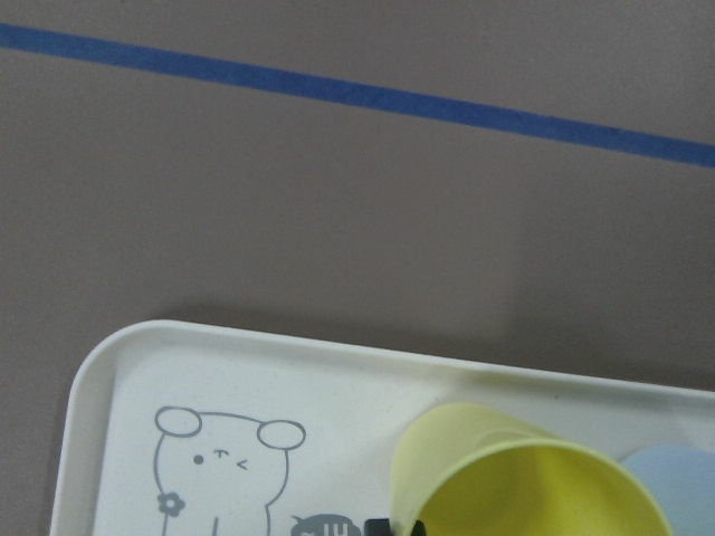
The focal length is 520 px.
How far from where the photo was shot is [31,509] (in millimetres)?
207

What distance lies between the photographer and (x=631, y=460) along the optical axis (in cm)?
21.8

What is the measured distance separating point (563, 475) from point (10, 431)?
220mm

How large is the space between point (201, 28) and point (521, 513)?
9.22 inches

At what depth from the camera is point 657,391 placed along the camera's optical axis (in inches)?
8.24

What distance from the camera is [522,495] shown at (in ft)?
0.677

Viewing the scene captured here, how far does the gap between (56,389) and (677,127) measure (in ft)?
0.920

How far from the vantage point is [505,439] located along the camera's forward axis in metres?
0.186

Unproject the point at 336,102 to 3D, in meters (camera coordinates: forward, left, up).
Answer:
(0.215, 0.009, 0.070)

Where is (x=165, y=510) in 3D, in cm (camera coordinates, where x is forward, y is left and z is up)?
(20.8, 7.7, -9.7)

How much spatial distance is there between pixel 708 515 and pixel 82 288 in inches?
10.96

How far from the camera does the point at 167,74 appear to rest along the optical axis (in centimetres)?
21.2

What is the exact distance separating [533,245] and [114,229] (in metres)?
0.172

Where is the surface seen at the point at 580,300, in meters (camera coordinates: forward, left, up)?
(0.219, -0.094, -0.013)

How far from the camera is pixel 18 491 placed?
20.7 cm

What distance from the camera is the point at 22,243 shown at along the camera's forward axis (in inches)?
8.21

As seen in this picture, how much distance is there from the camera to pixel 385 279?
0.705ft

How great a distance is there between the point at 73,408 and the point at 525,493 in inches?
7.02
